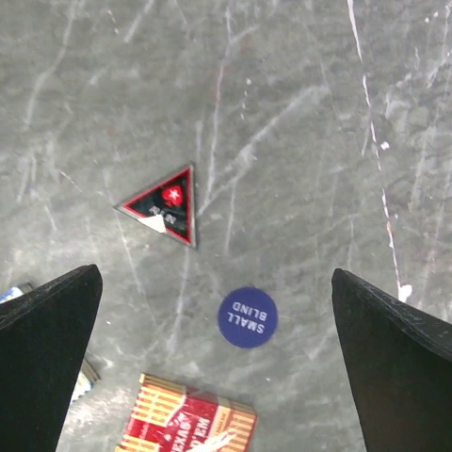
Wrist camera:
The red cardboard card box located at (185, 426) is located 19.5 centimetres from the end effector's fingertips.
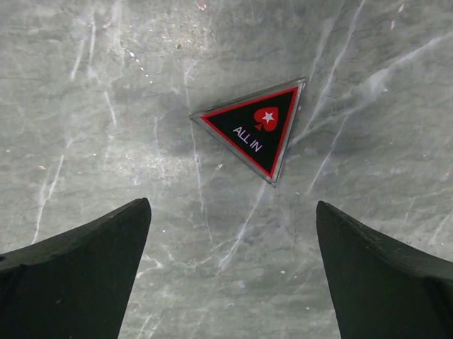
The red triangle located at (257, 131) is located 5.6 centimetres from the end effector's fingertips.
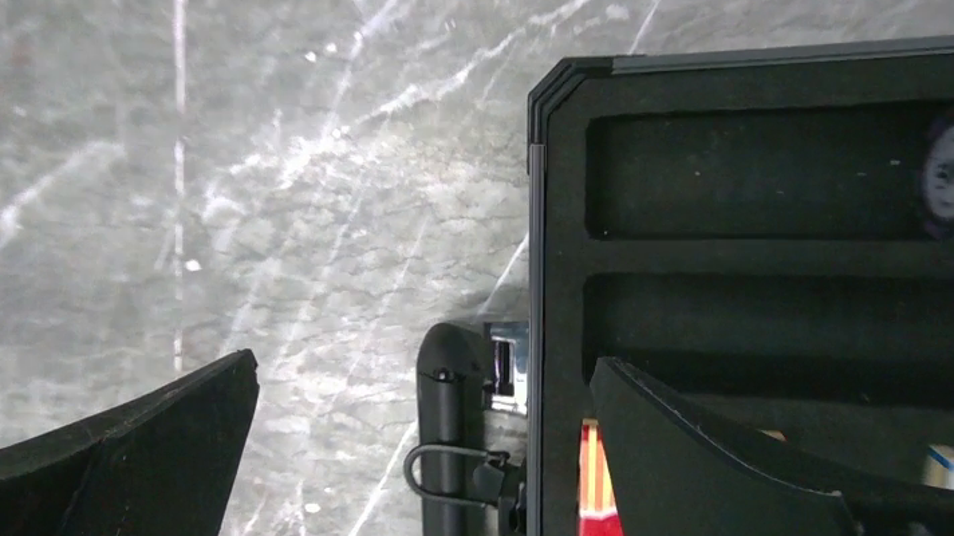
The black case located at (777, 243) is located 11.9 centimetres from the end effector's fingertips.
